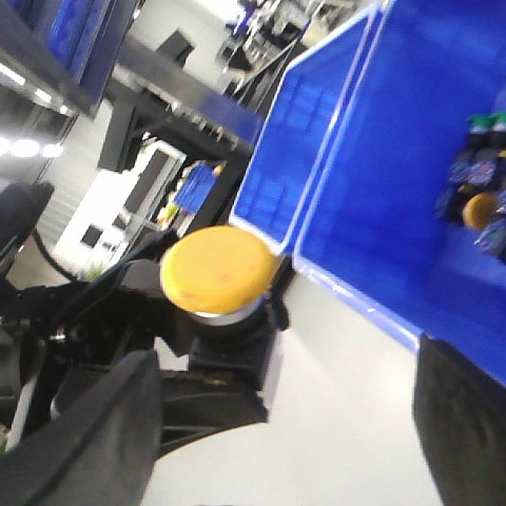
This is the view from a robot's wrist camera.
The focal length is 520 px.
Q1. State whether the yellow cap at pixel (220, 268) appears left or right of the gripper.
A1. left

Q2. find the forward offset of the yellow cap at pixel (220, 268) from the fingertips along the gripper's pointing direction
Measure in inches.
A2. 2.4 in

